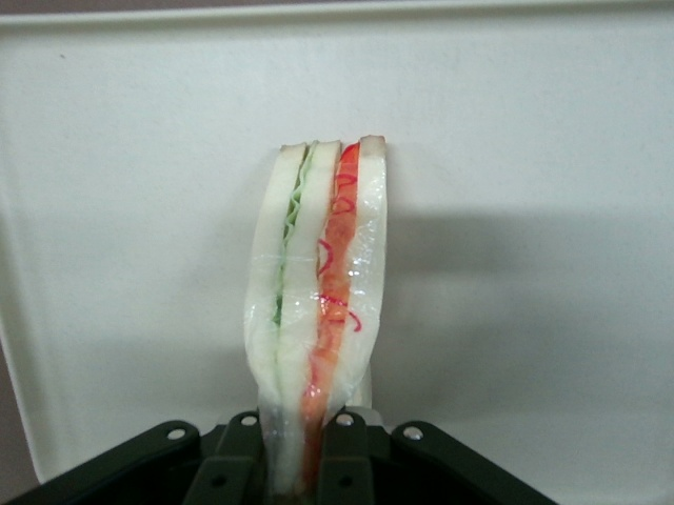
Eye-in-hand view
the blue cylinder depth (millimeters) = not in frame
sandwich pixel = <316, 295>
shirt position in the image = no shirt in this image
depth reading for the tray located at <528, 158> (millimeters) = 189
